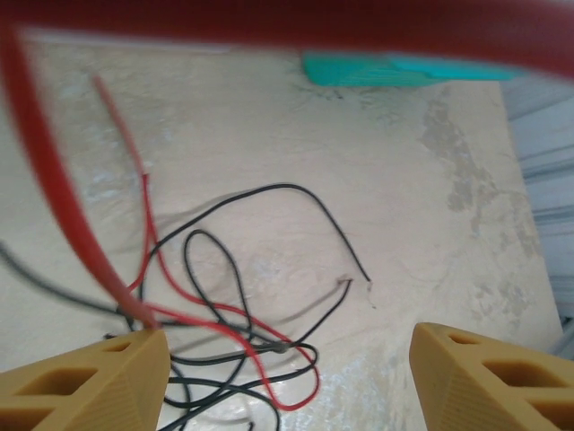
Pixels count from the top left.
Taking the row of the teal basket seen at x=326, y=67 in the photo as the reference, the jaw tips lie below it.
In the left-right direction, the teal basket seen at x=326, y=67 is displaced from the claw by 3.4 cm to the right.
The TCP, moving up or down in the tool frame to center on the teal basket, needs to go 5.2 cm up.
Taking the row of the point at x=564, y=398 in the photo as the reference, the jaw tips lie above it.
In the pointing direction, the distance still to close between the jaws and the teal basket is 26.0 cm.
